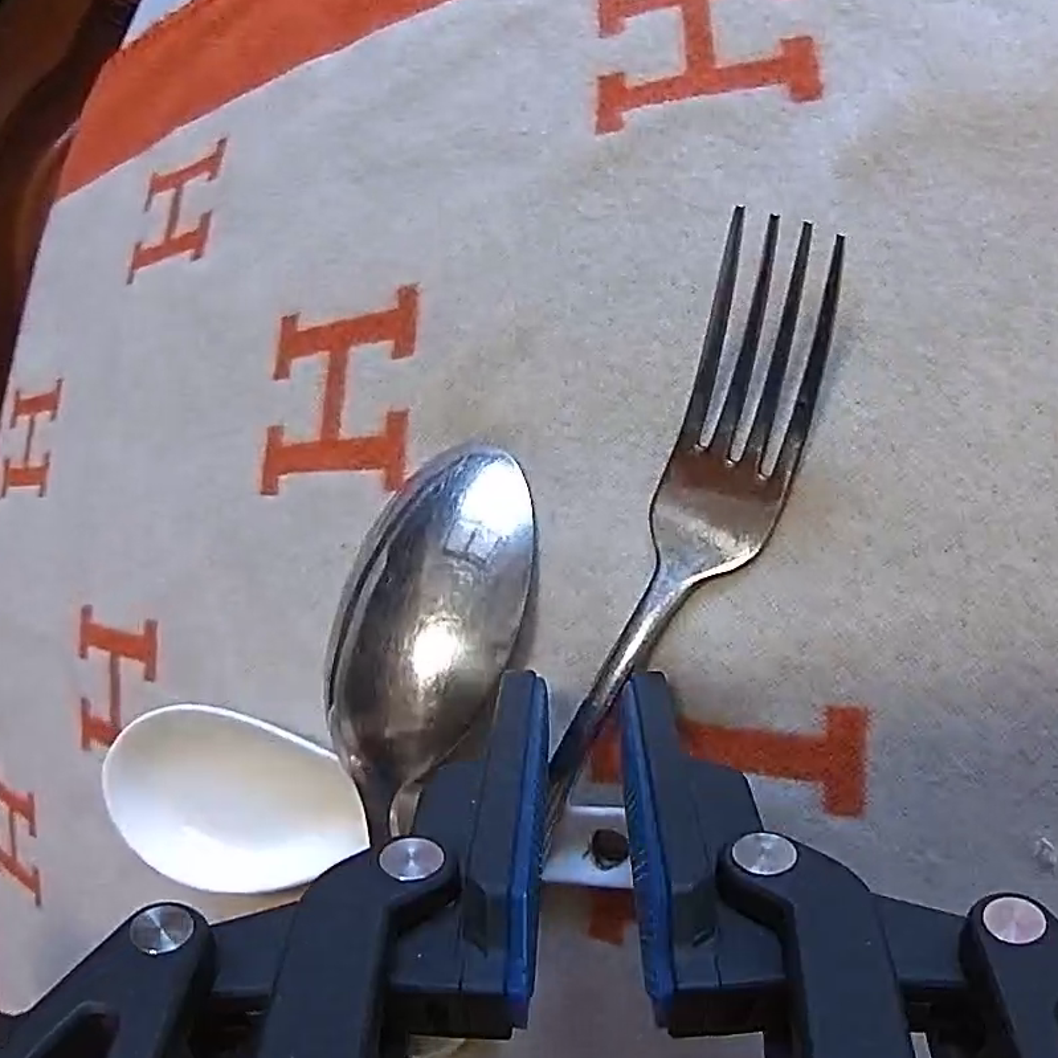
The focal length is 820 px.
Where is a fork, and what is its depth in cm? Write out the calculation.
Position in the image: (714, 505)
Opposite edges: (649, 517), (757, 553)
Span in pixels = √((757 − 649)² + (553 − 517)²) = 114 px
Real span ≈ 1.6 cm
Distance from the camera = focal length × real span / span in pixels = 820 × 1.6 / 114 = 11.5 cm
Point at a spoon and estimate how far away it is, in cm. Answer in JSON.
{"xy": [427, 630], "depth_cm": 12.1}
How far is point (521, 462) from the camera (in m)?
0.130
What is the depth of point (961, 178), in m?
0.102
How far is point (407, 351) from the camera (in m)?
0.147
